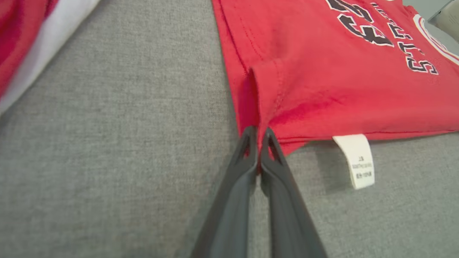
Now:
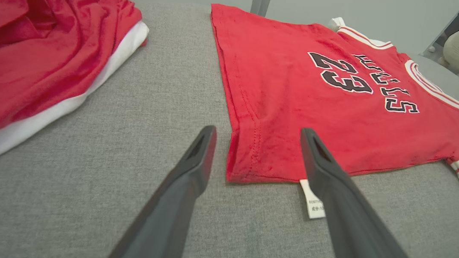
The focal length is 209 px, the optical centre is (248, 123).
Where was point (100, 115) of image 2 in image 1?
[33, 159]
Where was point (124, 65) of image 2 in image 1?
[76, 36]
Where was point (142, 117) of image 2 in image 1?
[121, 156]
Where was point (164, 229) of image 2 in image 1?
on the gripper
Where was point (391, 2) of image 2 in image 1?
out of view
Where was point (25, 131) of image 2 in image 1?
out of view
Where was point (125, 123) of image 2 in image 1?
[88, 175]
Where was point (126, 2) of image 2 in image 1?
out of view
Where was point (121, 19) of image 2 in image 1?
out of view
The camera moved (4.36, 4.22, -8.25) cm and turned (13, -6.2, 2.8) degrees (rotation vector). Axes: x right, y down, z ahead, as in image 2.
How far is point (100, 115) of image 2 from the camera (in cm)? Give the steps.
Match in image 1: (33, 159)
Lens distortion: too large to triangulate
Depth by eye: about 16.3 cm
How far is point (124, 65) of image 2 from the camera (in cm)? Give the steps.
Match in image 1: (76, 36)
Lens distortion: too large to triangulate
Depth by eye: about 20.3 cm
